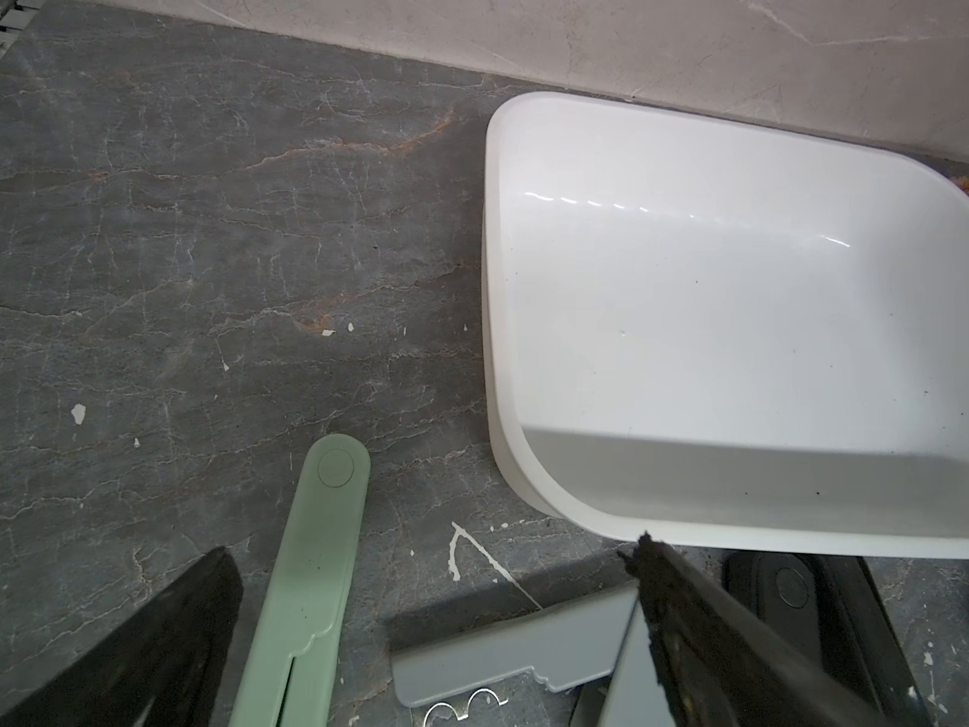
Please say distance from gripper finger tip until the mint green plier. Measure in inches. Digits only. 4.0
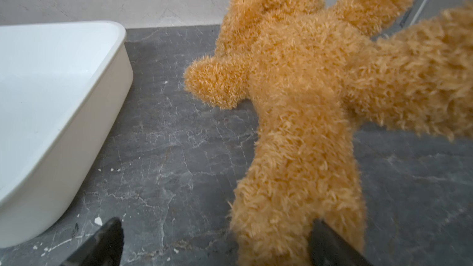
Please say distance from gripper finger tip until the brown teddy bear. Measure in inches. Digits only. 4.6
